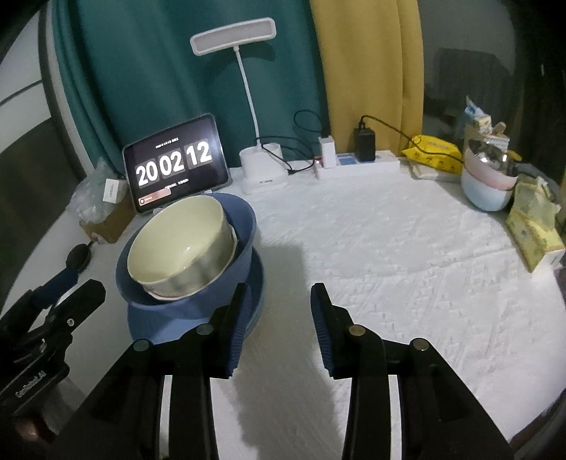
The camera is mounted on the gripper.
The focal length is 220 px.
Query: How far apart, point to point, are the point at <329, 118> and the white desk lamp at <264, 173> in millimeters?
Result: 190mm
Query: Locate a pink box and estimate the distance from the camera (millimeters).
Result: I can't answer that: there isn't a pink box in the photo.
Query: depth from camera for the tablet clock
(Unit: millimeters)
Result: 437mm
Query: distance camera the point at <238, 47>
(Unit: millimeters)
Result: 305mm
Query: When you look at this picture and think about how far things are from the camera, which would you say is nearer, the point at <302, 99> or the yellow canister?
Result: There isn't a yellow canister in this view.
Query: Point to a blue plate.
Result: <258, 283>
